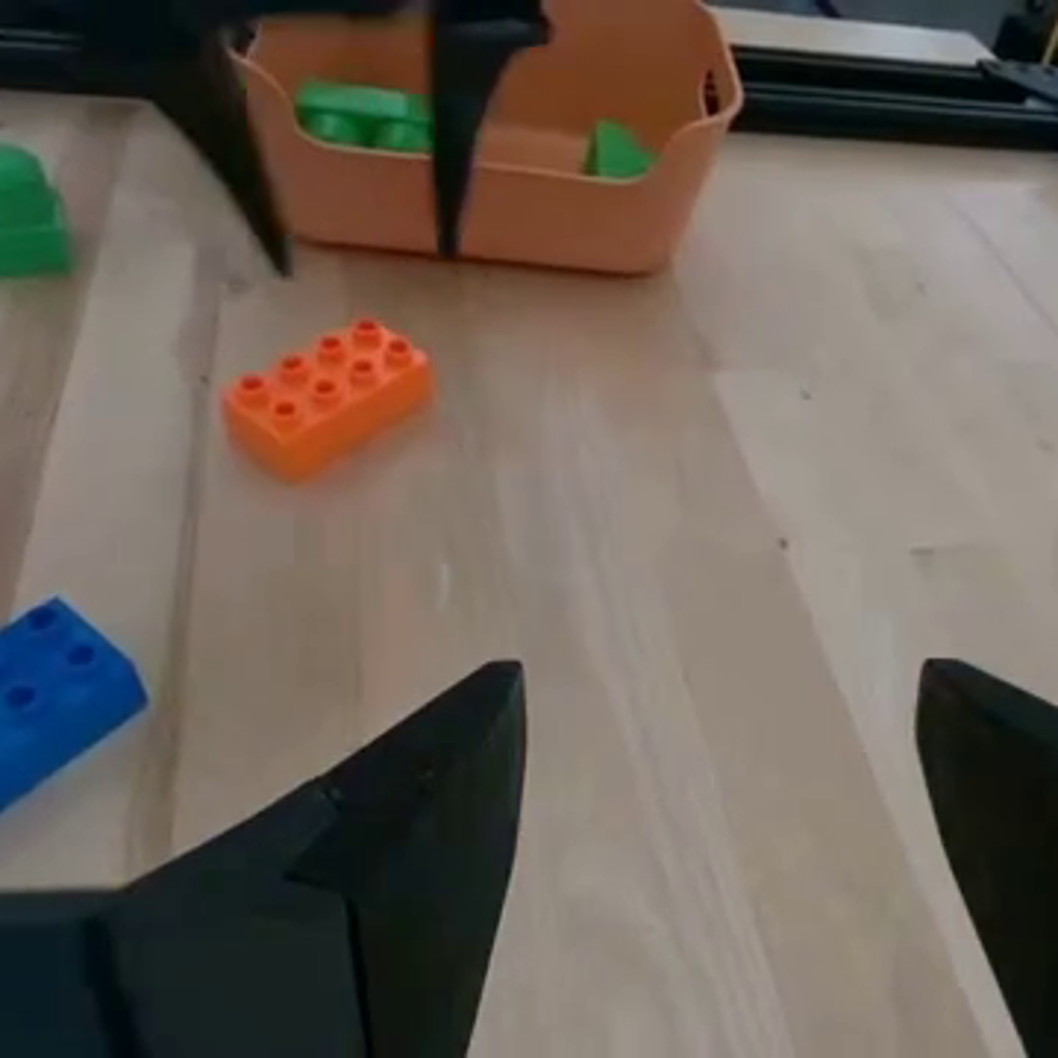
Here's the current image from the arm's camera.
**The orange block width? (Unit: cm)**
Maybe 3.6cm.

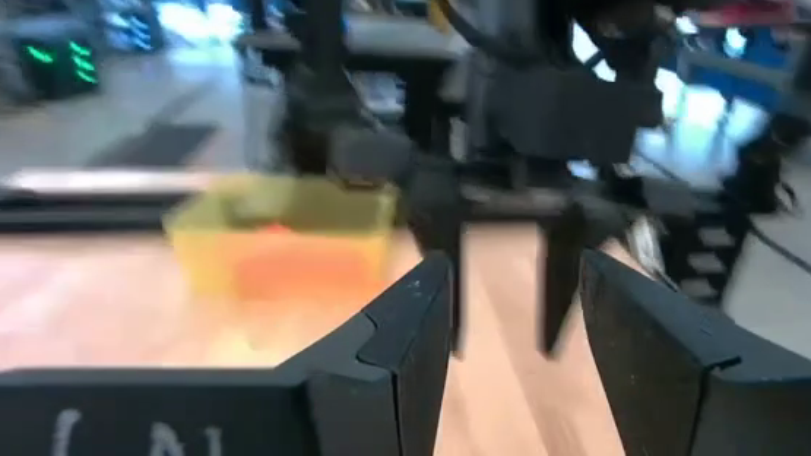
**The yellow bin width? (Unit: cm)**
Maybe 18.4cm.

